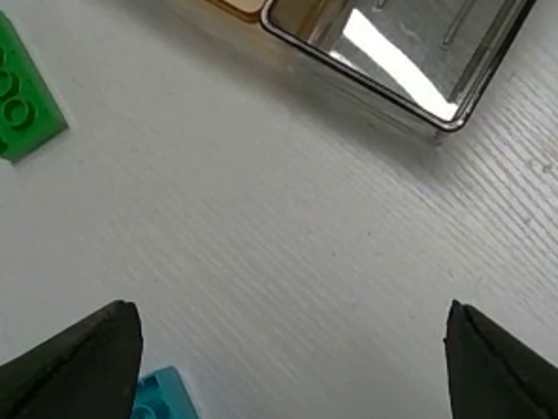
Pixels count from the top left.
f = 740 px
| camera range to the spot at pixel (251,117) (cm) | 33 |
| estimated depth of the spot at pixel (0,185) (cm) | 35 |
| distance from camera to the spot at pixel (74,340) (cm) | 12 |
| the spot at pixel (185,0) or the spot at pixel (538,280) in front | spot at pixel (538,280) |
| distance camera to the spot at pixel (123,242) (cm) | 33 |
| depth reading for the spot at pixel (293,144) (cm) | 32 |
| Euclidean the spot at pixel (293,144)–the spot at pixel (538,280) (cm) | 12 |
| the spot at pixel (0,185) distance from the spot at pixel (123,242) (cm) | 7 |
